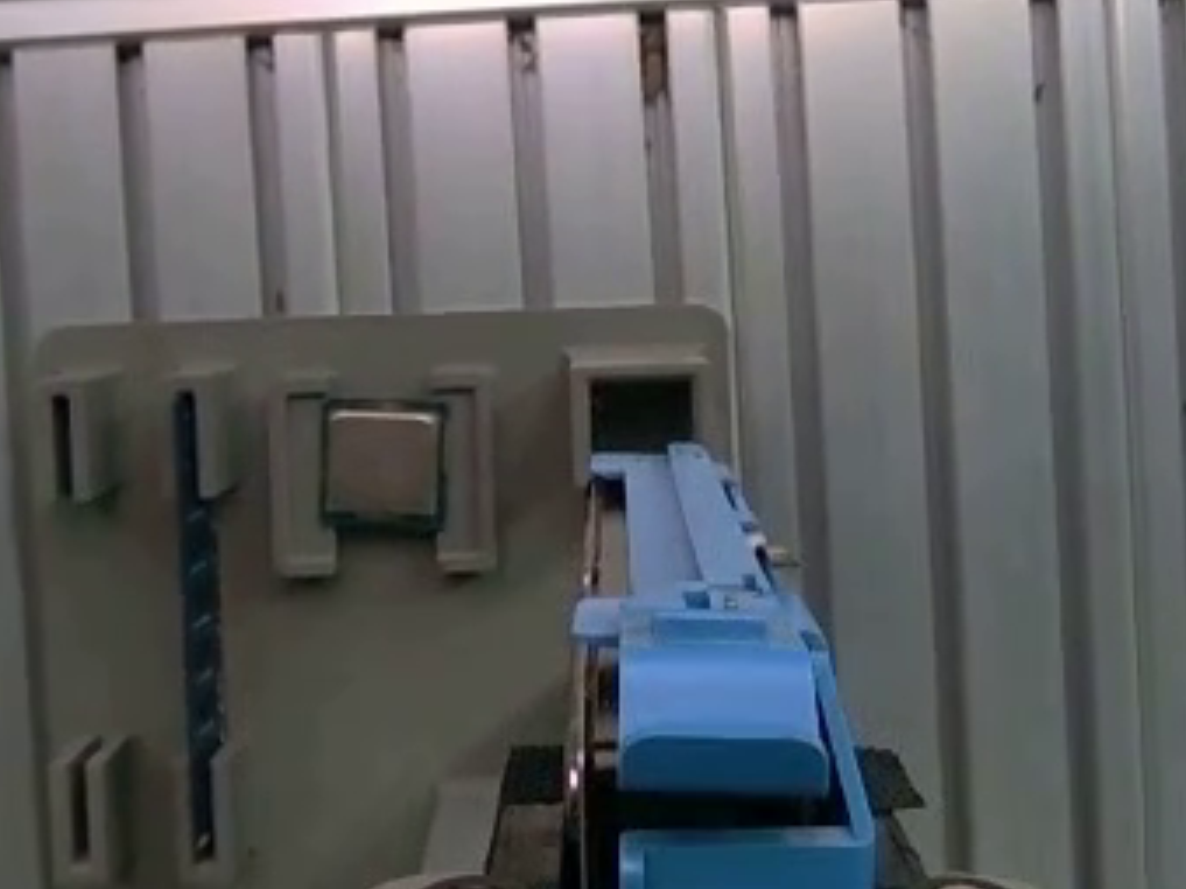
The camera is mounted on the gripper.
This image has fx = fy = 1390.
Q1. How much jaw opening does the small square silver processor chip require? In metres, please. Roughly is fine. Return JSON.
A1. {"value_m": 0.03}

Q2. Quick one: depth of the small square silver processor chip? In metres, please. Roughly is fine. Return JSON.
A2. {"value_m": 0.40}

